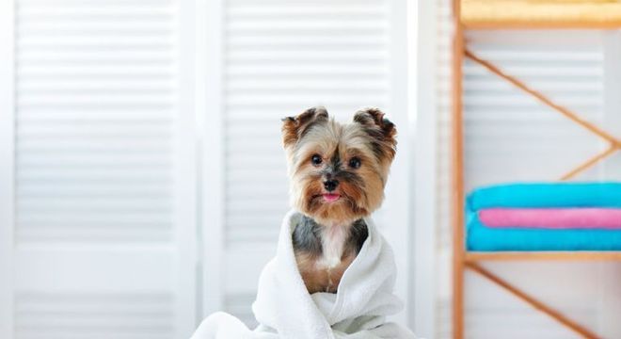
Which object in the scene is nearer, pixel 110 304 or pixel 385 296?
pixel 385 296

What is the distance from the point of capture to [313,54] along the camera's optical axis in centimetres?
238

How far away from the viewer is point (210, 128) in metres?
2.37

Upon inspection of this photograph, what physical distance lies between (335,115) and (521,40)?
1.88 ft

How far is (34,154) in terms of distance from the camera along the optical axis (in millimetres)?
2408

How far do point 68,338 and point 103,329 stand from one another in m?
0.11

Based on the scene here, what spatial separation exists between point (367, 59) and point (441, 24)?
0.24 metres

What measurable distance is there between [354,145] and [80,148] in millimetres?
982

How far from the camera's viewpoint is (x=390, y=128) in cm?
184

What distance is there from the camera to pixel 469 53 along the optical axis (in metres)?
2.31

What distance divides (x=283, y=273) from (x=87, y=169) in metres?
0.89

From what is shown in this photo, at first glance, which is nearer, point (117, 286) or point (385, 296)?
point (385, 296)

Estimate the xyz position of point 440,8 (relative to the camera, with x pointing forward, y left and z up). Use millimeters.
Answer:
(2365, -373, 459)

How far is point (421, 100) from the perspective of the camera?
2.35 metres

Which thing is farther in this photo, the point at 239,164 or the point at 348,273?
the point at 239,164

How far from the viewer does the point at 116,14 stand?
2.39m

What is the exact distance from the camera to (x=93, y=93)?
2400mm

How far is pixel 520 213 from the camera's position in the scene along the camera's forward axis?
2094 mm

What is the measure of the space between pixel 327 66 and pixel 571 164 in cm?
75

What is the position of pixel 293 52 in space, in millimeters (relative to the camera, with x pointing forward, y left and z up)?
(2385, 50, 338)

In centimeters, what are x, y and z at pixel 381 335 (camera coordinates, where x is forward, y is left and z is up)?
(182, -16, -37)
